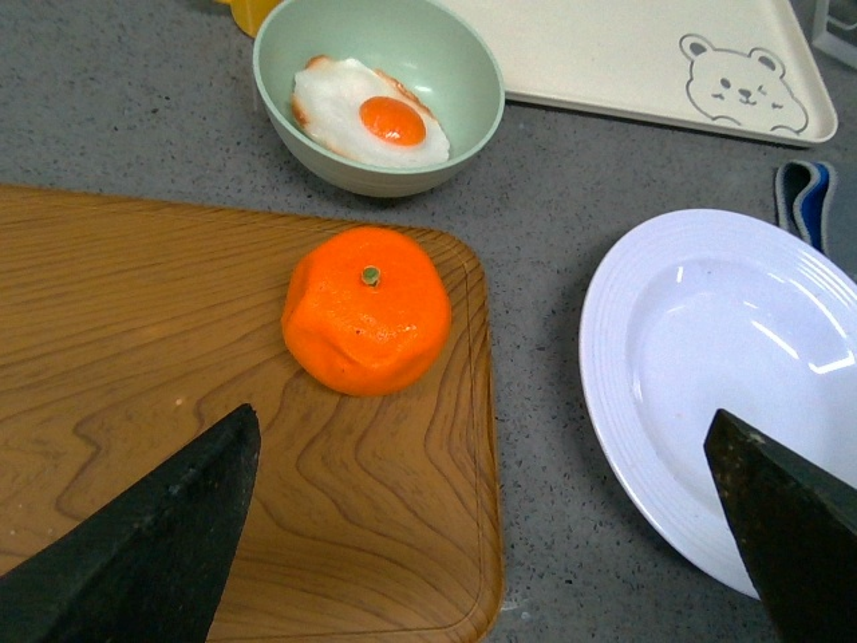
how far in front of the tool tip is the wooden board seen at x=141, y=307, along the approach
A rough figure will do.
14 cm
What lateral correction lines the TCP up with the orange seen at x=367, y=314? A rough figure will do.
left: 3 cm
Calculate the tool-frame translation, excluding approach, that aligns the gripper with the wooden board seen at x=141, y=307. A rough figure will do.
left: 14 cm, down: 5 cm
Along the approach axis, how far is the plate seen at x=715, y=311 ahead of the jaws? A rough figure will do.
21 cm
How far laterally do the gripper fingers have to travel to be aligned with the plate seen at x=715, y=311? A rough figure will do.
right: 16 cm
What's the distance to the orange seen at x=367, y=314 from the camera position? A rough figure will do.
21 cm
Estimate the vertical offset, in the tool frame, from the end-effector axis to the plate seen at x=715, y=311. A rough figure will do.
down: 8 cm
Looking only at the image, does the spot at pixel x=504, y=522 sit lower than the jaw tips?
yes
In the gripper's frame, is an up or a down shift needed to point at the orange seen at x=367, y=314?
down
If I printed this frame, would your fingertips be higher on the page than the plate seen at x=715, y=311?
no
